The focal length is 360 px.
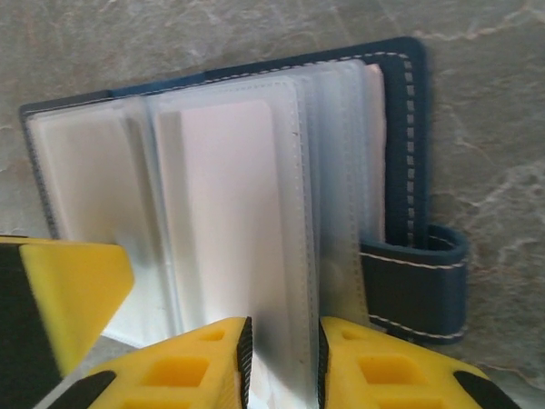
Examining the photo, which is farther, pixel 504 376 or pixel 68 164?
pixel 68 164

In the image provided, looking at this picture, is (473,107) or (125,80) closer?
(473,107)

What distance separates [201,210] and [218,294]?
0.026m

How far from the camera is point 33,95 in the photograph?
0.506ft

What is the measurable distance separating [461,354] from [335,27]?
0.281 feet

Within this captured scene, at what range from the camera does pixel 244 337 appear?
84 mm

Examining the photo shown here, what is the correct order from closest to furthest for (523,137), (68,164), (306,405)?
(523,137) → (306,405) → (68,164)

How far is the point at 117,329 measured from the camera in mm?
154

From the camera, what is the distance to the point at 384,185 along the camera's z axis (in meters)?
0.083

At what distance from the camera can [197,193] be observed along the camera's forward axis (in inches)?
4.17

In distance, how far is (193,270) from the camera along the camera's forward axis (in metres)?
0.116

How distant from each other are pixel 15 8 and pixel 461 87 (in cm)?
17.1

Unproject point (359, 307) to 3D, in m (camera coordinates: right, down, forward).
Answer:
(0.021, 0.025, 0.085)

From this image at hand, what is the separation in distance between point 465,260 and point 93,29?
0.137 m

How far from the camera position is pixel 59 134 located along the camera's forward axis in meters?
0.146

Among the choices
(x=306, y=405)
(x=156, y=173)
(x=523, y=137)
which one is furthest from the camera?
(x=156, y=173)

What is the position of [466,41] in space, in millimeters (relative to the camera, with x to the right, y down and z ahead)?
(40, -33, 70)

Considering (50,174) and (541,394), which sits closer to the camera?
(541,394)

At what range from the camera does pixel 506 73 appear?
68mm

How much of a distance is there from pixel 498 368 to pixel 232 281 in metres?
0.071

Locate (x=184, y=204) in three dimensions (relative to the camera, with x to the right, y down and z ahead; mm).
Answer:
(-27, 0, 111)

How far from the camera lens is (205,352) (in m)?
0.071

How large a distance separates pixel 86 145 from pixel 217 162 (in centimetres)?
7.0
